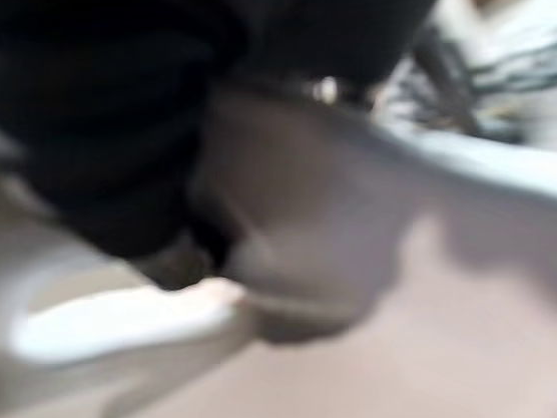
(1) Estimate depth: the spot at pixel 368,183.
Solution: Roughly 0.080 meters from the viewpoint.
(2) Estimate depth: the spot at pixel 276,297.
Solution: Roughly 0.096 meters from the viewpoint.
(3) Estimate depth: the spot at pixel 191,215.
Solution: Roughly 0.082 meters from the viewpoint.
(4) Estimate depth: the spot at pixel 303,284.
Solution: Roughly 0.091 meters from the viewpoint.
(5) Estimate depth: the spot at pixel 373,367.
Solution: Roughly 0.085 meters from the viewpoint.
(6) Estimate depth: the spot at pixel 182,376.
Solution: Roughly 0.092 meters from the viewpoint.
